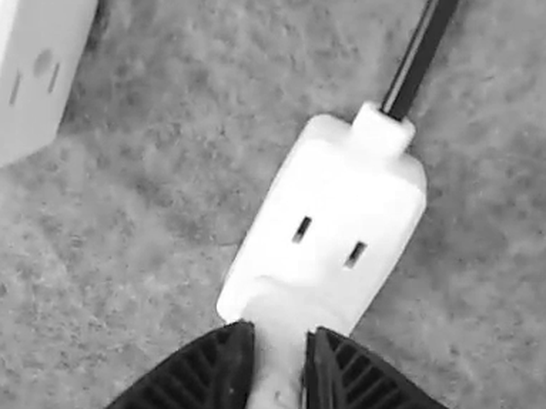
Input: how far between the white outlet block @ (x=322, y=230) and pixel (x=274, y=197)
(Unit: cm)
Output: From the white outlet block @ (x=322, y=230) to pixel (x=274, y=197) it is 1.2 centimetres.
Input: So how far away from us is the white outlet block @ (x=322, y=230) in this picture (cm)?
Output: Measured from the camera, the white outlet block @ (x=322, y=230) is 13.5 centimetres away.
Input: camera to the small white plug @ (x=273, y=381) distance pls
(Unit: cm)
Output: The small white plug @ (x=273, y=381) lies at roughly 12.3 centimetres from the camera.
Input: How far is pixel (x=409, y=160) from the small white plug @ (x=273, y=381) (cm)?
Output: In the real scene, pixel (x=409, y=160) and the small white plug @ (x=273, y=381) are separated by 5.3 centimetres, point to point.
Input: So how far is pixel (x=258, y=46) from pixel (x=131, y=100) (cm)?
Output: Between pixel (x=258, y=46) and pixel (x=131, y=100), the distance is 3.1 centimetres.
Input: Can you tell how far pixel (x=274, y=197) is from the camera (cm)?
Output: The camera sees pixel (x=274, y=197) at a depth of 13.6 centimetres.
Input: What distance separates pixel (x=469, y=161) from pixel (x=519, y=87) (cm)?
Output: Pixel (x=469, y=161) and pixel (x=519, y=87) are 1.8 centimetres apart.
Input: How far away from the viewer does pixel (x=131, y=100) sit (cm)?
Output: Pixel (x=131, y=100) has a depth from the camera of 14.2 centimetres.
